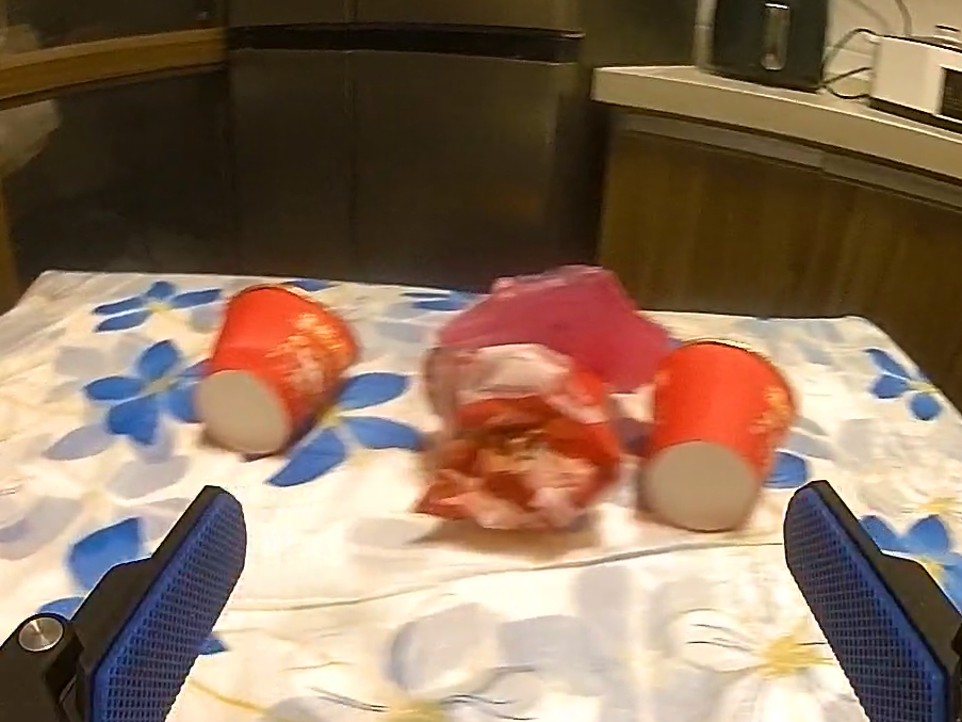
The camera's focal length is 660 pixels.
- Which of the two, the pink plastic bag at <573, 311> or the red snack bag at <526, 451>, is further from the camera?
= pink plastic bag
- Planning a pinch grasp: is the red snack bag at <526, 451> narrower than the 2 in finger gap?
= Nope.
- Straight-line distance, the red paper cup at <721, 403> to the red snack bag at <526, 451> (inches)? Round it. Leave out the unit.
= 4
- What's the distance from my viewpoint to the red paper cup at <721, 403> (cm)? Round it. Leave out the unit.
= 28
